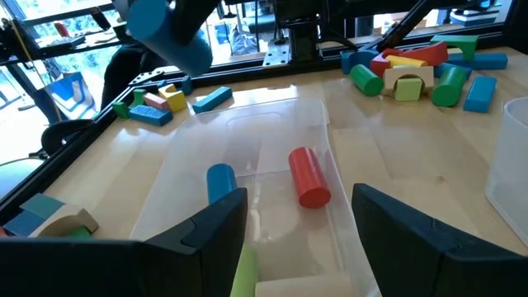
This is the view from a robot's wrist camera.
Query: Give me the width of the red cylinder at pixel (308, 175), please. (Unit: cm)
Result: 2.8
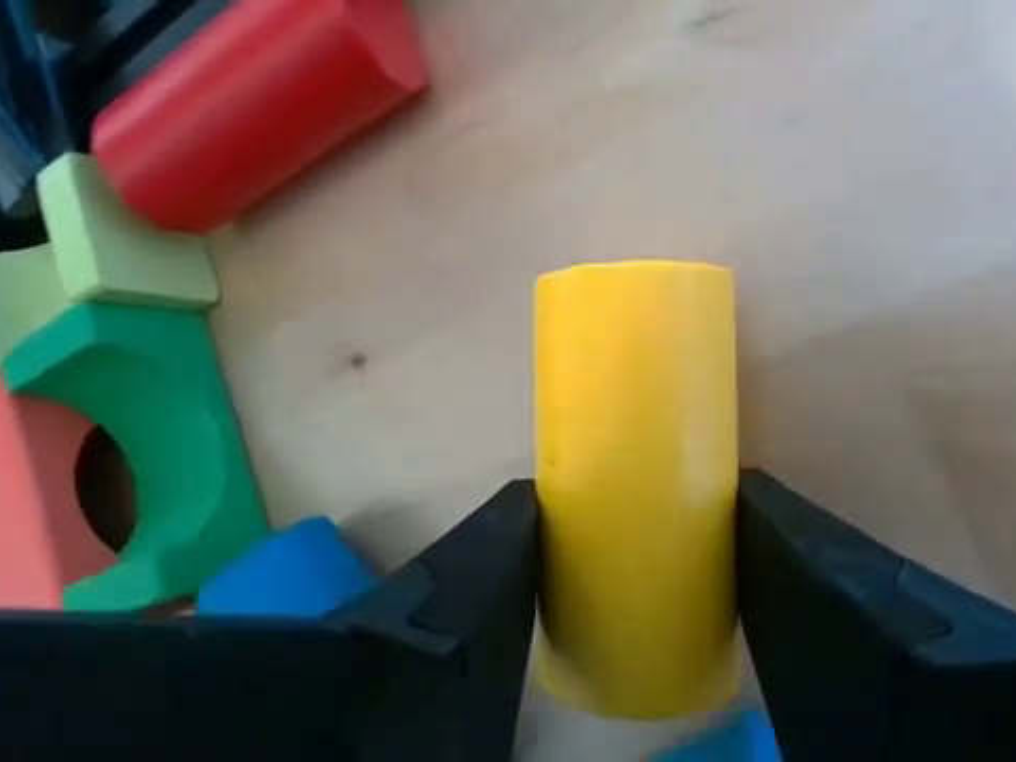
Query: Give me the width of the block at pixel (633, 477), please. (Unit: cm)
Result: 2.8
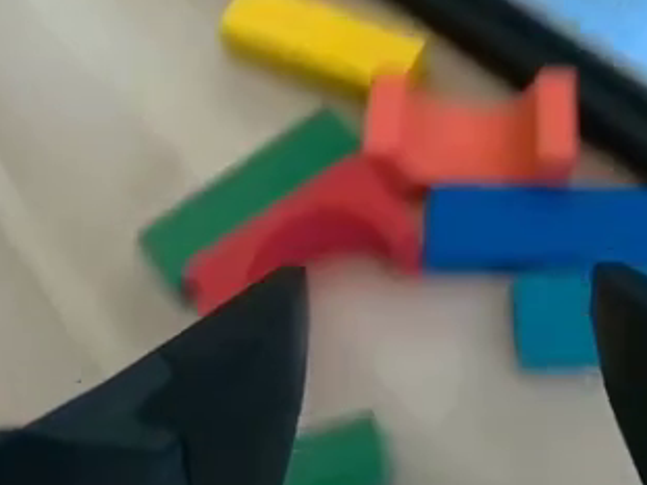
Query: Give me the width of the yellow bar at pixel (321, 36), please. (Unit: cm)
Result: 3.0
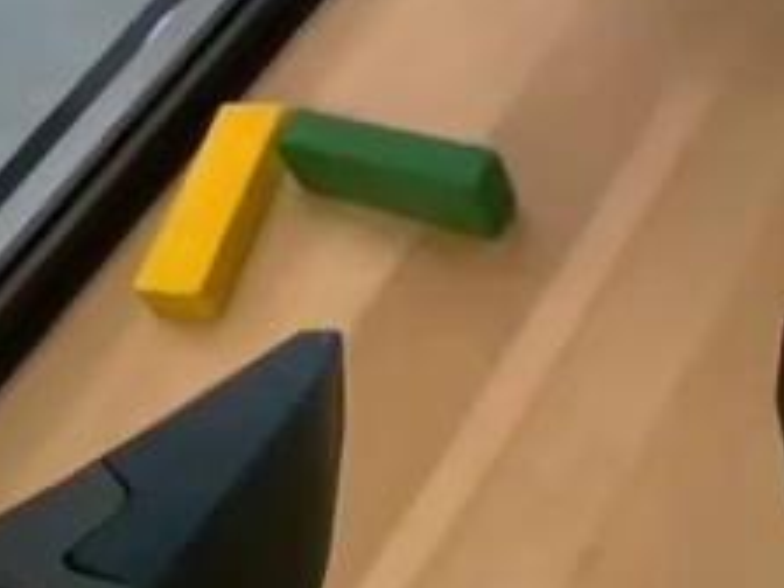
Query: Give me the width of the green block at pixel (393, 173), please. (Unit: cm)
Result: 2.6
